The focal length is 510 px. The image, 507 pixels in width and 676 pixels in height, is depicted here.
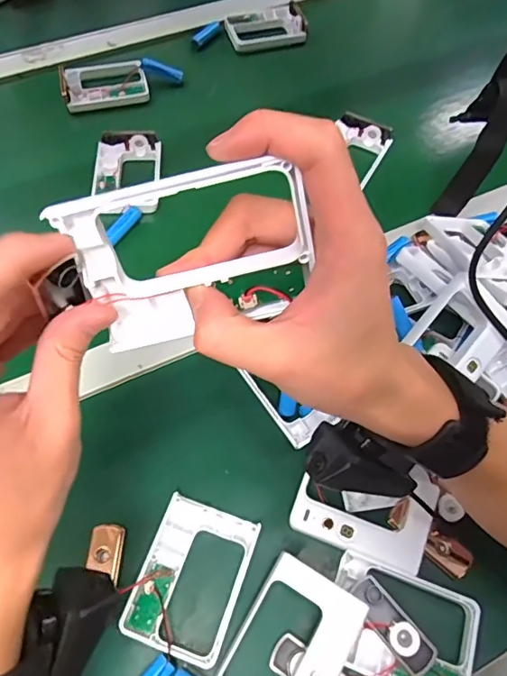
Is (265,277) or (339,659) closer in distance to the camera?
(265,277)

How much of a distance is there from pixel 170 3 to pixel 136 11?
49 millimetres

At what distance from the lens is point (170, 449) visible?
399 mm

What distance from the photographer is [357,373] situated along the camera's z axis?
20.8cm

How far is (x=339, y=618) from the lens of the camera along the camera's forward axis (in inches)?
12.79

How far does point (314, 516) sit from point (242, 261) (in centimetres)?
22.9

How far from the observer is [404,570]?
354 mm

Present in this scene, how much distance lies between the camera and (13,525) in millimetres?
193

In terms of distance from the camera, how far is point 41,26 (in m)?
0.70

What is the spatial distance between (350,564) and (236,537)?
3.20 inches

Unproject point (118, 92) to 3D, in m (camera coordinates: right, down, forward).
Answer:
(-0.159, -0.291, 0.606)

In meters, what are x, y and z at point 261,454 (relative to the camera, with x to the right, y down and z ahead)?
(0.006, 0.090, 0.393)

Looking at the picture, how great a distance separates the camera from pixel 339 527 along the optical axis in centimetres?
36.3

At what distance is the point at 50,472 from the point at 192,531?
0.631 ft

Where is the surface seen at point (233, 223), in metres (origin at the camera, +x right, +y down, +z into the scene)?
(-0.008, -0.047, 0.209)

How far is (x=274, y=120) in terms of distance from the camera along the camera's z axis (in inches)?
6.64

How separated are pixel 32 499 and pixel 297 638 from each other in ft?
0.76

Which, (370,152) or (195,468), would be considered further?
(370,152)

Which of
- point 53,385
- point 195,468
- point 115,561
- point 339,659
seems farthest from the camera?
point 195,468

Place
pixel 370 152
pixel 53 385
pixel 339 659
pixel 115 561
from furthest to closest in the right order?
pixel 370 152
pixel 115 561
pixel 339 659
pixel 53 385

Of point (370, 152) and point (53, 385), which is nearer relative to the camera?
point (53, 385)

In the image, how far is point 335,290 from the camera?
0.19 m

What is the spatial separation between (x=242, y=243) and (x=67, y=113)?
1.598 ft
